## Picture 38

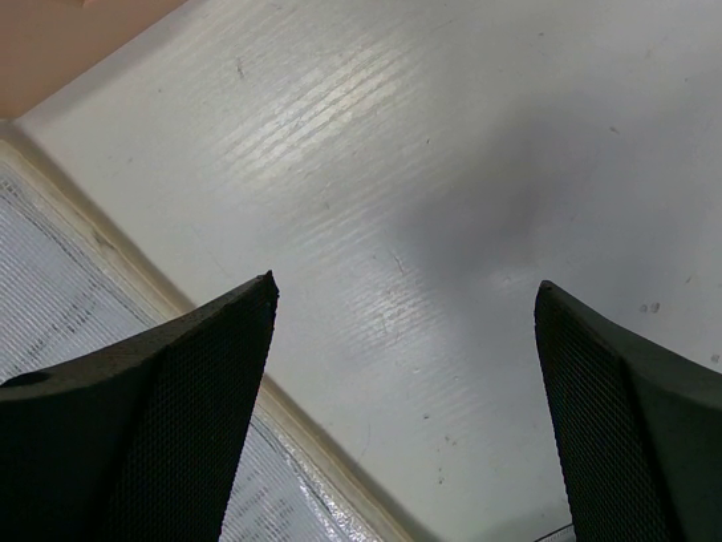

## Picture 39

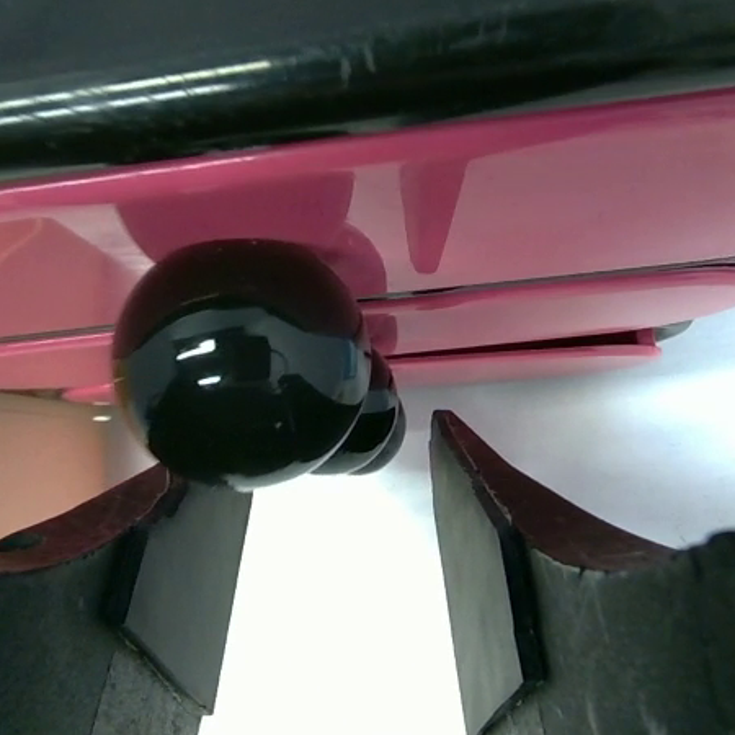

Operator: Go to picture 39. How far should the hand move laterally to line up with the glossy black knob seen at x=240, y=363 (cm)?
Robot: 0.8 cm left
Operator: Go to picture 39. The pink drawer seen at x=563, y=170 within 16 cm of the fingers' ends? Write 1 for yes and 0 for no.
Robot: 1
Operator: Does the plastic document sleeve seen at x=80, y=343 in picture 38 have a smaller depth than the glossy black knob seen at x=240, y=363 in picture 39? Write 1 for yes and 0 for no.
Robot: 0
